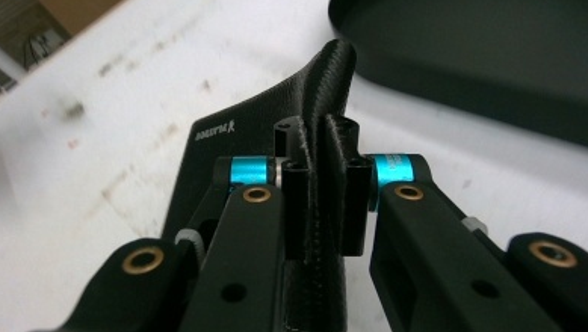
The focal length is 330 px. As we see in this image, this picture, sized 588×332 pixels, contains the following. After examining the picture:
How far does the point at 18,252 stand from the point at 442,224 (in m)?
0.28

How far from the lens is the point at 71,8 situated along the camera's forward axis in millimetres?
1448

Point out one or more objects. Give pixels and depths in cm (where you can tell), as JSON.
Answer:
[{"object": "folded wallet", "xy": [269, 122]}, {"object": "tray", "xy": [496, 49], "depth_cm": 20.3}]

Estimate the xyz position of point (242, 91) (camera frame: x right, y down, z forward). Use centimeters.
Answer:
(-4.0, -5.9, 25.6)

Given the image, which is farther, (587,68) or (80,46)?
(80,46)

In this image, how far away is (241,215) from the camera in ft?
0.22

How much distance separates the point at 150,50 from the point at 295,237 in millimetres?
341

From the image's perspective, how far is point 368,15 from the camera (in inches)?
10.28

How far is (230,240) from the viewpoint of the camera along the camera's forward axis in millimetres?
60

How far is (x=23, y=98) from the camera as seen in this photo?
39.0 centimetres

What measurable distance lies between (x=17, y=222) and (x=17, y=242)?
0.02 metres

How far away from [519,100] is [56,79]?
1.536 feet

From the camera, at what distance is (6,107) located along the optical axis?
1.285 feet

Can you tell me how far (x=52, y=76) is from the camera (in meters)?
0.40

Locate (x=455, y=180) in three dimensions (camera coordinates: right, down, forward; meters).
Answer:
(0.080, 0.007, 0.164)

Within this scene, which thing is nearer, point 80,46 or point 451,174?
point 451,174

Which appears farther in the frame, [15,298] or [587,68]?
[15,298]

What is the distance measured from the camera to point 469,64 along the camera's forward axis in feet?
0.66
